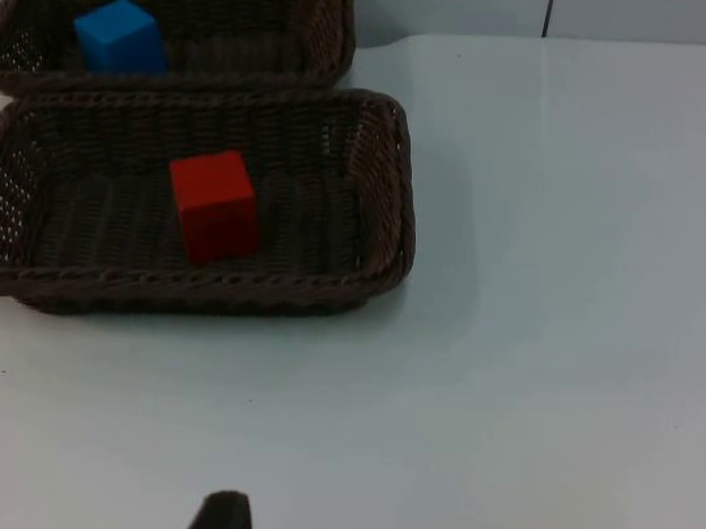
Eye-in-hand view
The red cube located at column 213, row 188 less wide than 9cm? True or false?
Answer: True.
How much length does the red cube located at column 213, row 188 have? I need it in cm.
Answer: Approximately 7cm.
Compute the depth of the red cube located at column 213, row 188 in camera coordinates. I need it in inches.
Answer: The depth is 20in.
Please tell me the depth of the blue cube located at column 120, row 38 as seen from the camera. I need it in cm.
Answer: The blue cube located at column 120, row 38 sits about 62cm away.
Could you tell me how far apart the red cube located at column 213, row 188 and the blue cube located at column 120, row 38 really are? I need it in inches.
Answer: I get 8in.
